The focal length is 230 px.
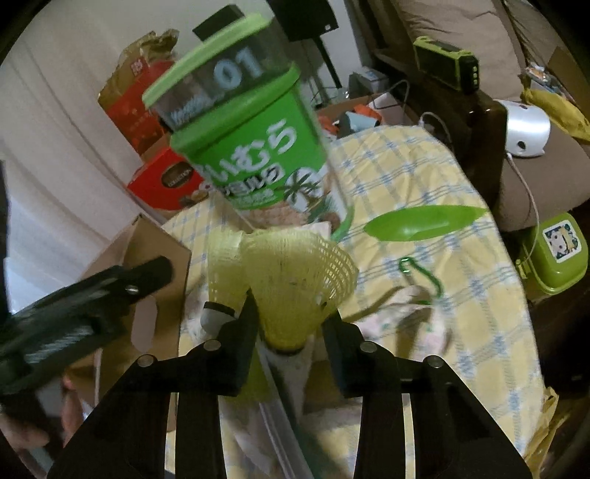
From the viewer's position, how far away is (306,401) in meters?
0.139

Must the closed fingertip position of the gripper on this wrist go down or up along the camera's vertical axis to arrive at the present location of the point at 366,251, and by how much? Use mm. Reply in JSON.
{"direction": "up", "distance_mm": 30}

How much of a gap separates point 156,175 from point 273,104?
60.0cm

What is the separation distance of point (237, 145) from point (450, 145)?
43.7cm

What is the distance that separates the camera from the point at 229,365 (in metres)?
0.068

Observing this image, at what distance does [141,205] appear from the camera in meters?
0.620

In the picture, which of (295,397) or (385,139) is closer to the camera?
(295,397)

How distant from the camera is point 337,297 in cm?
11.0

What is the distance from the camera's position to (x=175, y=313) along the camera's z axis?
0.233 m

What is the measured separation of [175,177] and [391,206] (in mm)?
591

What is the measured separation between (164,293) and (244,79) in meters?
0.228

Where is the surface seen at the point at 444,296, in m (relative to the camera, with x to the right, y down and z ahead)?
(0.113, 0.038, 0.134)

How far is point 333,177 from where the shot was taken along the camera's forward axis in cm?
16.4

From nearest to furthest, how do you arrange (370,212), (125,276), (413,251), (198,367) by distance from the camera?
(198,367) → (125,276) → (413,251) → (370,212)

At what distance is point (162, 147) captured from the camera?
570mm

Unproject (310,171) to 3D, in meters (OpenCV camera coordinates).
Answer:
(0.014, -0.047, 0.143)

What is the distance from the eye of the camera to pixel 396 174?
209 mm

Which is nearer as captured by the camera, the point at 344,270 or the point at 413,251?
the point at 344,270

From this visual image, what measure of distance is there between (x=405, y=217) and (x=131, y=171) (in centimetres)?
77.0

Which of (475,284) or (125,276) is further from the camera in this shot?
(475,284)

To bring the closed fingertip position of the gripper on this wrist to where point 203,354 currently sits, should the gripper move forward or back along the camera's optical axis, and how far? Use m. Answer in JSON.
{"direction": "back", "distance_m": 0.060}

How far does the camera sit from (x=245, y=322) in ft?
0.304

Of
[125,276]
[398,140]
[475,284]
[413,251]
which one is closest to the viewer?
[125,276]

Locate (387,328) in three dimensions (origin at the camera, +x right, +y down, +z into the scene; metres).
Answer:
(0.063, 0.054, 0.130)

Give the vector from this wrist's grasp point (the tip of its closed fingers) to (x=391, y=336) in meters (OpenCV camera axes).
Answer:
(0.071, 0.029, 0.011)

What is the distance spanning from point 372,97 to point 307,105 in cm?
61.0

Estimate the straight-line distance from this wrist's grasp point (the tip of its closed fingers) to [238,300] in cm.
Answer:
5.4
